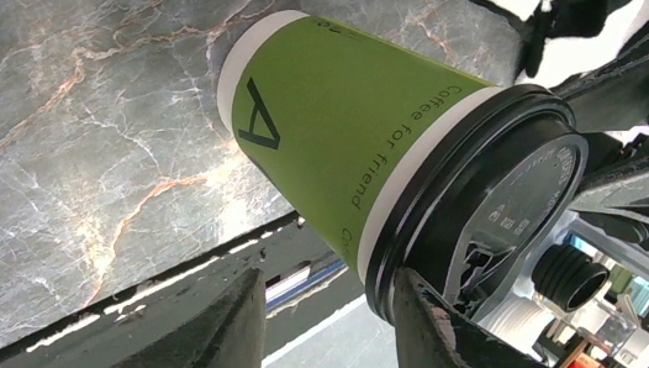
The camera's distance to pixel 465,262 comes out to 160 millimeters.
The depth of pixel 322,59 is 181 millimeters.
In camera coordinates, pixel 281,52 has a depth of 191 millimeters.
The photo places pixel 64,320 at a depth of 225 millimeters.
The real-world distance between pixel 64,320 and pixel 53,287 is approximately 23 millimeters.
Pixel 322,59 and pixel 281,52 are 18 millimeters apart.
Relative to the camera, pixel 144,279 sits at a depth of 243 millimeters.
